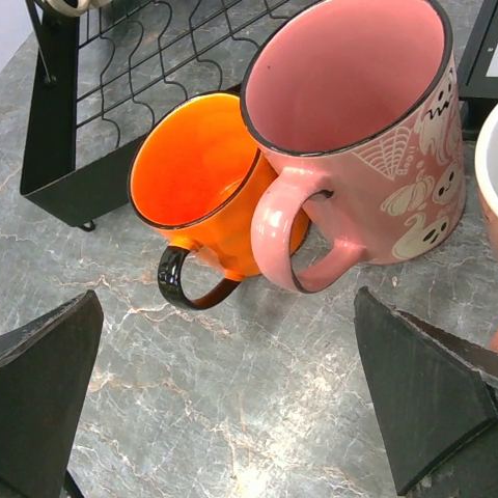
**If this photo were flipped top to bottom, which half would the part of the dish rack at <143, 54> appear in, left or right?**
Left.

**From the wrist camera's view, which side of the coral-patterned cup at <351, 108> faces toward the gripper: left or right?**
Left.

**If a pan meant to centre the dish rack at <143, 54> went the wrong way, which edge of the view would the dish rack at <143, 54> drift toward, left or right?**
Left.

